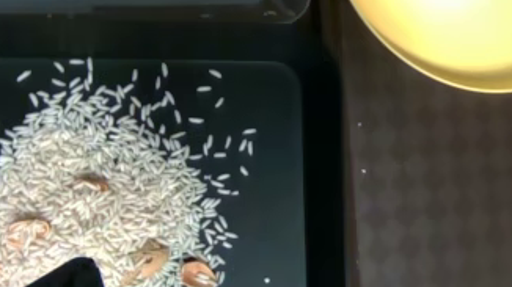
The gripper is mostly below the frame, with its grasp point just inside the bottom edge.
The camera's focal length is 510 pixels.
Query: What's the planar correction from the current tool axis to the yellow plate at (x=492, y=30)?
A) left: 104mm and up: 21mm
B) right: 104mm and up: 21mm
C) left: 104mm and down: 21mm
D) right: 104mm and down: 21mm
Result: D
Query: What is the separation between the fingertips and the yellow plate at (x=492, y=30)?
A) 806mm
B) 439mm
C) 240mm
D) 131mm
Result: C
